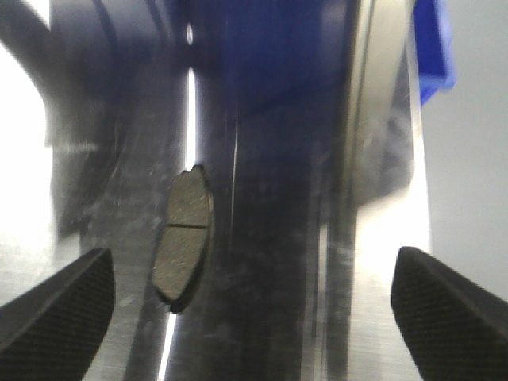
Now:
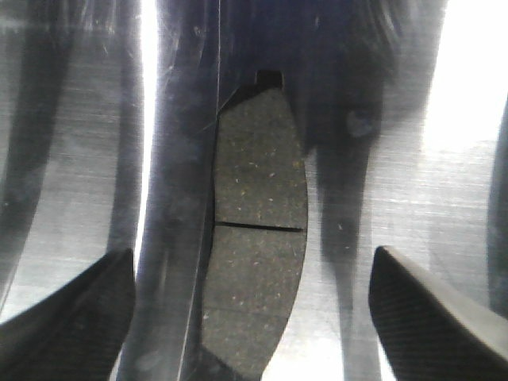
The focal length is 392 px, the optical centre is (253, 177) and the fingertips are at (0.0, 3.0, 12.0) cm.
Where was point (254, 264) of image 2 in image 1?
[180, 242]
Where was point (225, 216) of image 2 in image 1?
[170, 220]
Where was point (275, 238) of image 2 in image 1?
[191, 230]
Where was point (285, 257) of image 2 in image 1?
[194, 239]
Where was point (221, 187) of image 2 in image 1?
[169, 208]
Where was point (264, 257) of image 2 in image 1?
[185, 239]
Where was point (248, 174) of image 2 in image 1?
[181, 203]
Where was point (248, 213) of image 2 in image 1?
[179, 219]
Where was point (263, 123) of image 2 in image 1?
[190, 181]
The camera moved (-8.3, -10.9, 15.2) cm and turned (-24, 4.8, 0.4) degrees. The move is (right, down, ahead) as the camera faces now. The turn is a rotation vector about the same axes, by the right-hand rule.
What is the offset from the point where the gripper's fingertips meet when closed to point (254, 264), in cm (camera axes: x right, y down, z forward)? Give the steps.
In image 1: (180, 242)
Lens distortion: small
Without the rotation = (180, 242) rotated by (24, -4.8, -0.4) degrees = (143, 75)
Disparity in y = 75 - 264 = -189 px
Pixels from centre = 75 - 177 = -102 px
Depth = (focal length · move down - pixels from centre · move ahead) / disparity = (392 · (-10.9) - (-102) · 15.2) / (-189) = (-4272.8 - (-1550.4)) / (-189) = -2722.4 / (-189) = 14.4 cm
Right of the camera = (x - centre x) · depth / focal length = (254 - 253) · 14.4 / 392 = 0.0 cm
Down from the camera = (y - centre y) · depth / focal length = (264 - 177) · 14.4 / 392 = 3.2 cm
From the fingertips = (right, down, depth) - fingertips = (0.0, 3.2, 14.4) - (0.0, 3.0, 12.0) = (0.0, 0.2, 2.4) cm
Between the fingers? no
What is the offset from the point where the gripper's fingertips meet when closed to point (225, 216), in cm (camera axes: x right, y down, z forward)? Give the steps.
In image 1: (170, 220)
Lens distortion: small
Without the rotation = (170, 220) rotated by (24, -4.8, -0.4) degrees = (130, 51)
Disparity in y = 51 - 216 = -165 px
Pixels from centre = 51 - 177 = -126 px
Depth = (focal length · move down - pixels from centre · move ahead) / disparity = (392 · (-10.9) - (-126) · 15.2) / (-165) = (-4272.8 - (-1915.2)) / (-165) = -2357.6 / (-165) = 14.3 cm
Right of the camera = (x - centre x) · depth / focal length = (225 - 253) · 14.3 / 392 = -1.0 cm
Down from the camera = (y - centre y) · depth / focal length = (216 - 177) · 14.3 / 392 = 1.4 cm
From the fingertips = (right, down, depth) - fingertips = (-1.0, 1.4, 14.3) - (0.0, 3.0, 12.0) = (-1.0, -1.6, 2.3) cm
Between the fingers? no
